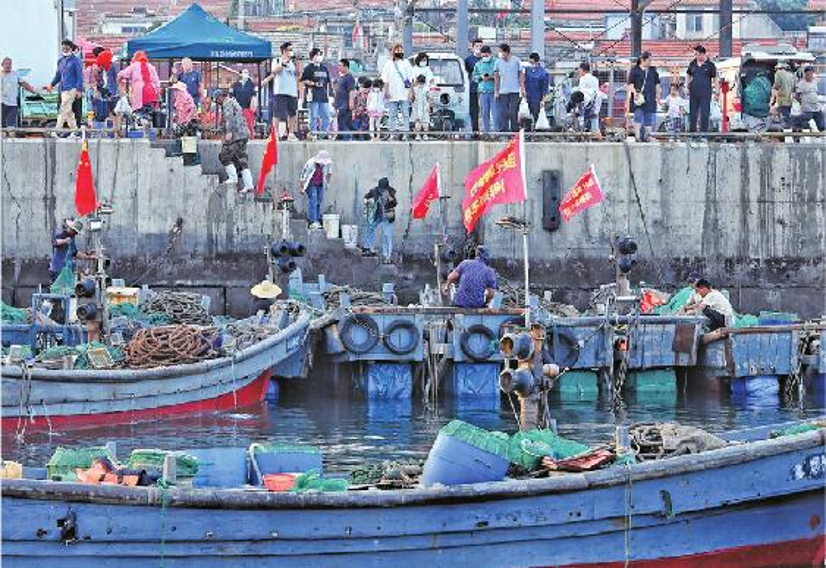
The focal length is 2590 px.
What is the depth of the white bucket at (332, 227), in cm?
3637.5
